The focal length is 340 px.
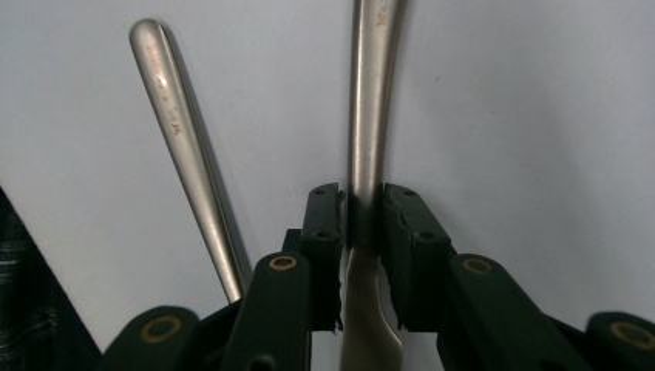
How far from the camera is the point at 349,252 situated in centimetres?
9.0

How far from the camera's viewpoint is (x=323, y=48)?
10.5cm

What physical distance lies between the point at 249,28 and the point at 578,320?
0.141 meters

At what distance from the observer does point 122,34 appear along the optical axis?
0.360ft

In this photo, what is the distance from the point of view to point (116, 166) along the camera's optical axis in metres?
0.113

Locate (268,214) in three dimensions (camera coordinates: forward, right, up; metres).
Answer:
(0.111, -0.020, -0.009)

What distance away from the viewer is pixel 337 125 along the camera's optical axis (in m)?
0.107

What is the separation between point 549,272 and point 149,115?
140 millimetres

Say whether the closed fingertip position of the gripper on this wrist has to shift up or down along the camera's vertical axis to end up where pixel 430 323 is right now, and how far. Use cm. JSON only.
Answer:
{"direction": "down", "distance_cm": 2.2}

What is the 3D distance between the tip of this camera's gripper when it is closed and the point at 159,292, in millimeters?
74

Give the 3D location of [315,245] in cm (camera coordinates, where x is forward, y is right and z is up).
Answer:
(6.8, -0.2, -1.2)

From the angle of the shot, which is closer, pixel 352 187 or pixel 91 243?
pixel 352 187

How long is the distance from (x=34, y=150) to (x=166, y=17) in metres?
0.065

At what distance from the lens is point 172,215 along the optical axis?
0.372 ft

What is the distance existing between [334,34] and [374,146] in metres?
0.038

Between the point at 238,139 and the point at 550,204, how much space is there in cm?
10.1

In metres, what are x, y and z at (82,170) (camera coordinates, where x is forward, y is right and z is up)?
(0.114, -0.084, 0.005)

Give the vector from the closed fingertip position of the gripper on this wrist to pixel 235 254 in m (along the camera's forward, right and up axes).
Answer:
(0.000, -0.040, -0.017)

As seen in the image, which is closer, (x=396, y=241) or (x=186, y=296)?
(x=396, y=241)

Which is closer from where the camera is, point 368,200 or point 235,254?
point 368,200

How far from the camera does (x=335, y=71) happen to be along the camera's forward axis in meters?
0.106

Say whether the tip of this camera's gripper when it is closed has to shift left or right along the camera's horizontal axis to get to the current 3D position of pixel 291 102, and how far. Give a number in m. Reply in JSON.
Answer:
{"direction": "left", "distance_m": 0.020}

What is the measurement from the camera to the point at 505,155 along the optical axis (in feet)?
0.343

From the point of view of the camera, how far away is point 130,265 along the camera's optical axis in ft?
0.381
